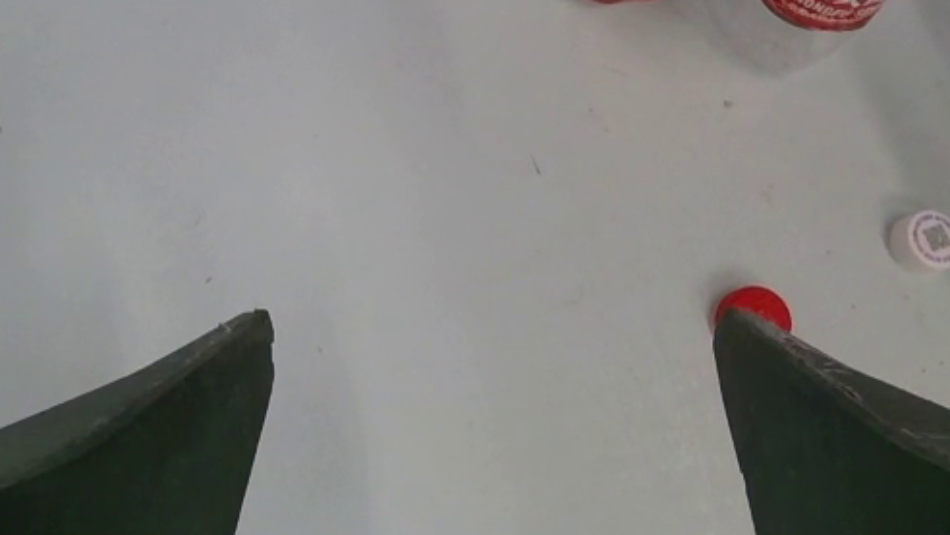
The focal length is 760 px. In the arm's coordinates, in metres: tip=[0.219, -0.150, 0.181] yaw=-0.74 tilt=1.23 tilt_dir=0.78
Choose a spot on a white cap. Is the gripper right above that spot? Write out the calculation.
White cap: pixel (927, 246)
Spot straight below the gripper: (443, 427)
Error right in the picture ≈ 0.225 m
Error up in the picture ≈ 0.082 m
Picture right, in the arm's axes = (cos(yaw), sin(yaw)) = (cos(-0.74), sin(-0.74)) = (0.738, -0.674)
Picture up, in the arm's axes = (-sin(yaw), cos(yaw)) = (0.674, 0.738)
Move = error right × picture right + error up × picture up = 0.225 × (0.738, -0.674) + 0.082 × (0.674, 0.738) = (0.221, -0.091) m
Target = tip + move = (0.219, -0.150) + (0.221, -0.091) = (0.440, -0.241) m
Length of the move = √(0.221² + (-0.091)²) = 0.239 m
Lined up (within 0.02 m)? 0.239 ≥ 0.02, so no
